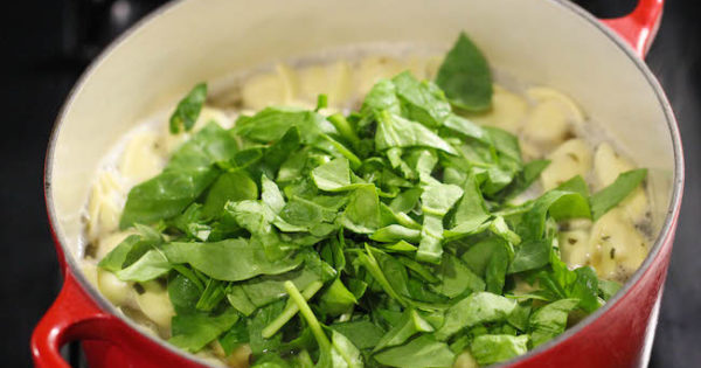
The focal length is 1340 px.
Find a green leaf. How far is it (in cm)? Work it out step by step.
Position in the image: (229, 259)
Edges: (164, 251), (298, 265)
Apparent span = sqrt((298 - 164)^2 + (265 - 251)^2) = 135 px
Physical span ≈ 5.5 cm
Depth = focal length * physical span / apparent span = 1340 * 5.5 / 135 = 54.6 cm
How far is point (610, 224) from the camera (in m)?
0.588
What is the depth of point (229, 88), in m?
0.700
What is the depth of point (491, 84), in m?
0.663
